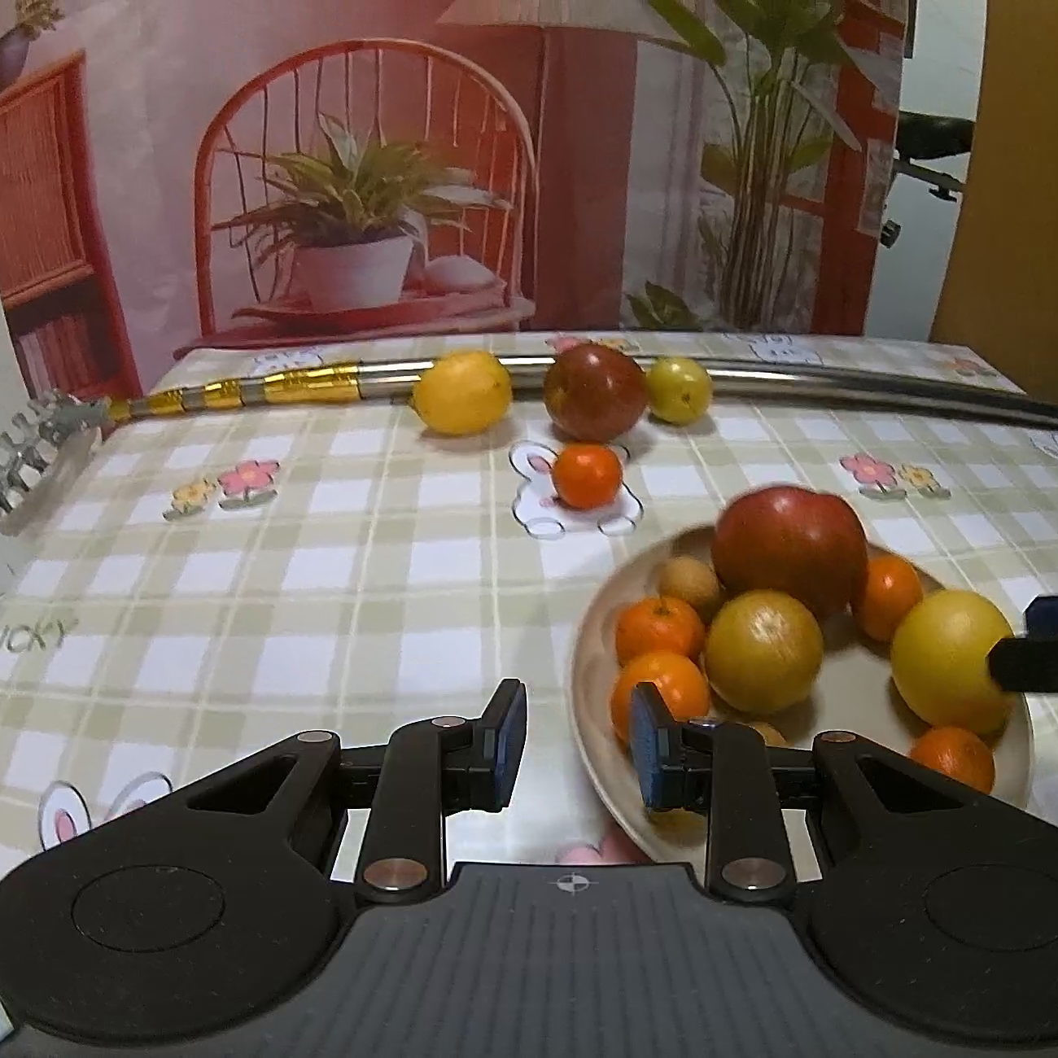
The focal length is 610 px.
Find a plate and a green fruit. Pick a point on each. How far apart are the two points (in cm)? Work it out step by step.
Plate: pixel (592, 652), depth ≈ 23.1 cm
Green fruit: pixel (678, 389), depth ≈ 38.7 cm
Gap across the image ≈ 15.7 cm
Depth gap = 38.7 - 23.1 = 15.6 cm
Distance = sqrt(gap across the image^2 + depth gap^2) = sqrt(15.7^2 + 15.6^2) = 22.1 cm
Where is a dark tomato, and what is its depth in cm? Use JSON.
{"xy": [595, 391], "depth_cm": 35.5}
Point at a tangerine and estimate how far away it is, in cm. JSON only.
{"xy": [587, 474], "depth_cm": 31.6}
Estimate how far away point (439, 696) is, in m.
0.234
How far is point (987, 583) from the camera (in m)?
0.295
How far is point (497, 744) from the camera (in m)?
0.109
